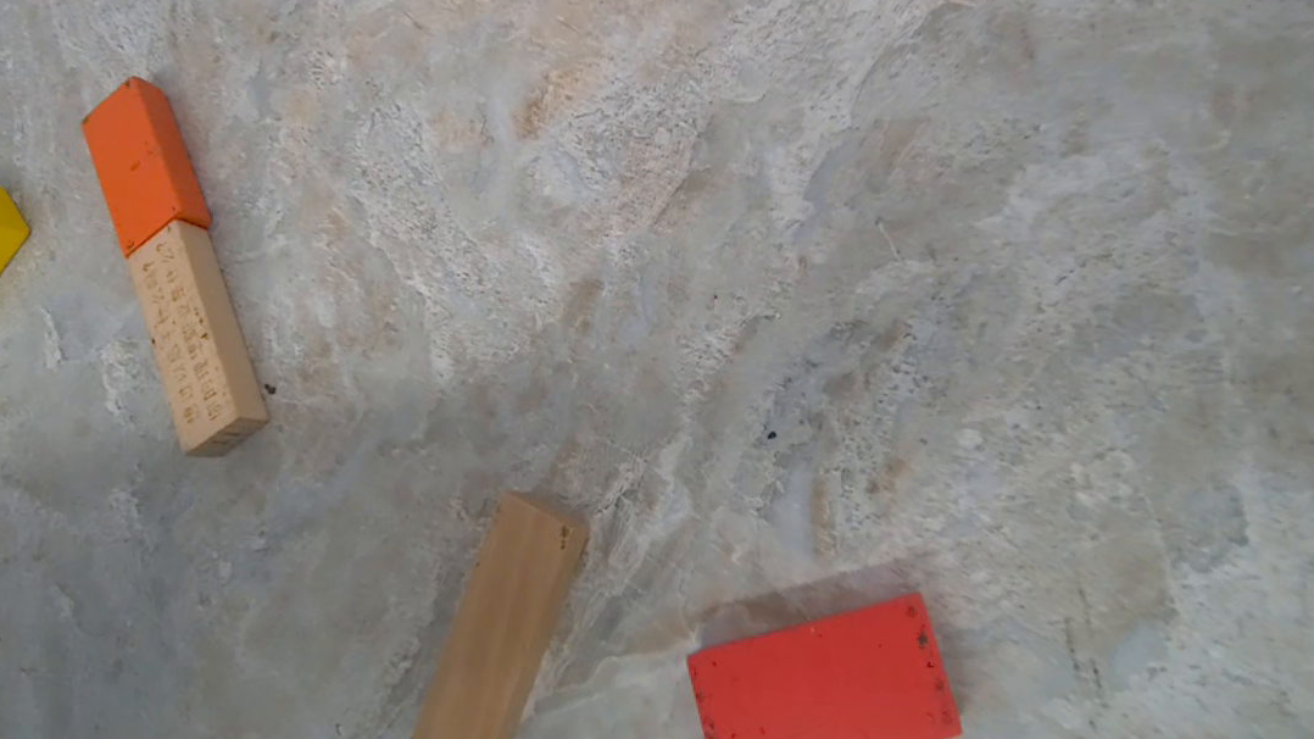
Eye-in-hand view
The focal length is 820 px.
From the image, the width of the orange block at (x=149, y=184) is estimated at 0.03 m.
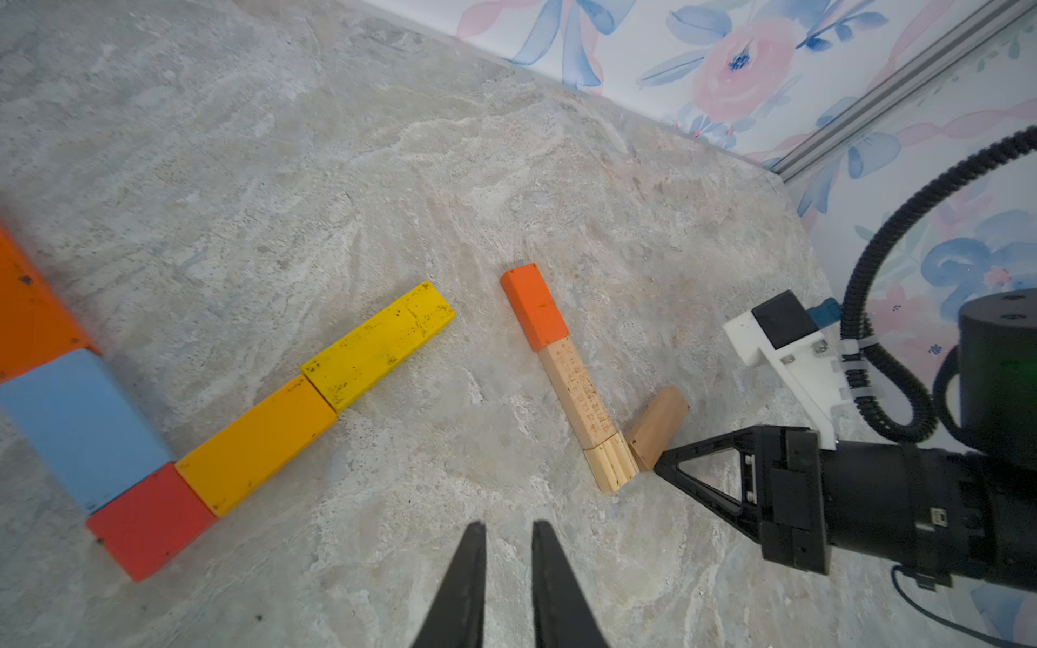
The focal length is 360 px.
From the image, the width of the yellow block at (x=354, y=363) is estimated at 0.03 m.
